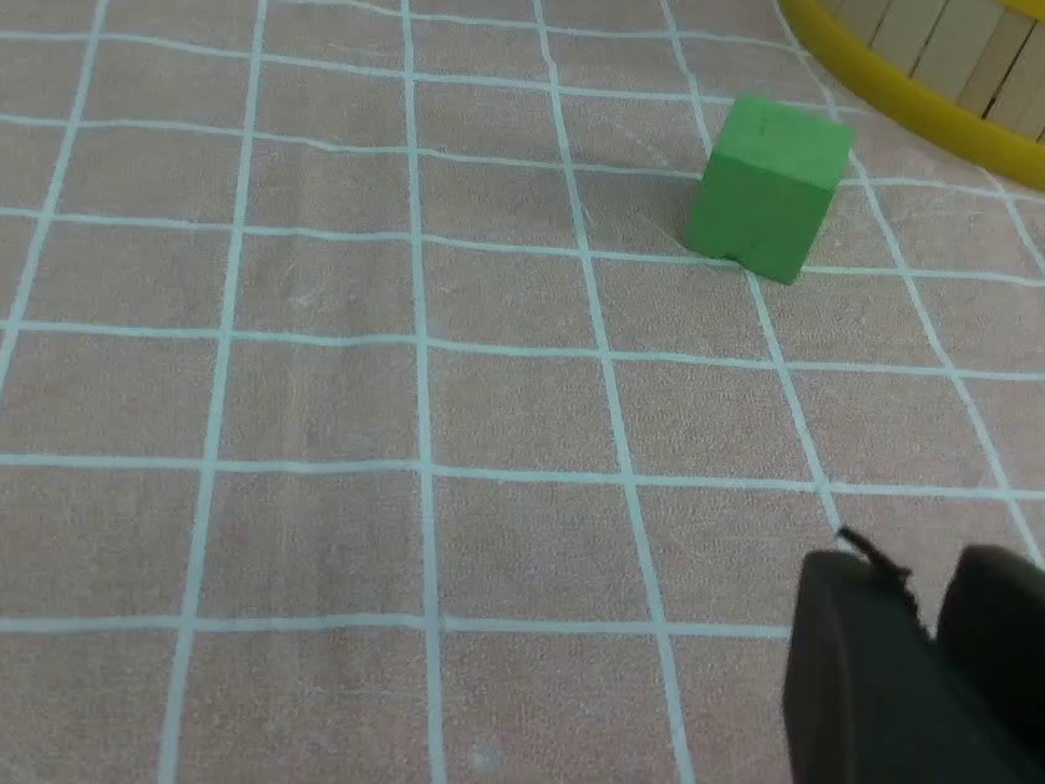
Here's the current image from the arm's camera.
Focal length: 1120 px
Does the green cube seen at 765,188 surpass 8 cm in width? (yes/no)
Answer:
no
How far into the scene is the green cube seen at 765,188, counting from the camera in cm? Just the number.
Answer:
30.9
